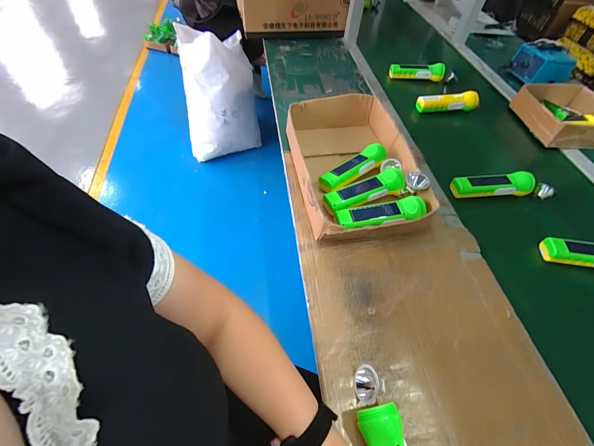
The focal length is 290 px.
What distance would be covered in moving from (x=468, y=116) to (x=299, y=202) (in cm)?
68.1

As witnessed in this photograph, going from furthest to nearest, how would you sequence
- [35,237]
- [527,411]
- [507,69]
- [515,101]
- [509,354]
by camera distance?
[507,69] → [515,101] → [509,354] → [527,411] → [35,237]

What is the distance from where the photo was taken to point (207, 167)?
63.58 inches

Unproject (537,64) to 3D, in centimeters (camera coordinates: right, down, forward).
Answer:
(76.0, -50.0, 92.8)

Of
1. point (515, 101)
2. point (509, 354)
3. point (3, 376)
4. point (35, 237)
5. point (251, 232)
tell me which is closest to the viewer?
point (3, 376)

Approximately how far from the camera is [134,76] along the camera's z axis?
7.222ft

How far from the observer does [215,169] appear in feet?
5.28

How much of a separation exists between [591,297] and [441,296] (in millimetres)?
290

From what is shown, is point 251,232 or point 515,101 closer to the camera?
point 515,101

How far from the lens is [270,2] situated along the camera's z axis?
39.56 inches

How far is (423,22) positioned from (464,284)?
4.313 feet

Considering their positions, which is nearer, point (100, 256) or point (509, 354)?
point (100, 256)

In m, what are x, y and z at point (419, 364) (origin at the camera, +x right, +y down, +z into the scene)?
(0.178, 0.206, 0.427)

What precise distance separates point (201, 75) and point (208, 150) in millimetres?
366

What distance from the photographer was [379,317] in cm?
46.3

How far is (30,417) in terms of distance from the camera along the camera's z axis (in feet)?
0.44

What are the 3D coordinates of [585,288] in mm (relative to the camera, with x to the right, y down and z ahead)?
(527, 119, 537)

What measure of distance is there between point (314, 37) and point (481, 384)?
114.1 centimetres

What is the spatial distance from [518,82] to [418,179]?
30.51 inches

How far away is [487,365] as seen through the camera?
0.43m

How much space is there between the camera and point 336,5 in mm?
1003

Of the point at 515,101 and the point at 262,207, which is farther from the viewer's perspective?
the point at 262,207

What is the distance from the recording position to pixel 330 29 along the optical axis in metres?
1.06
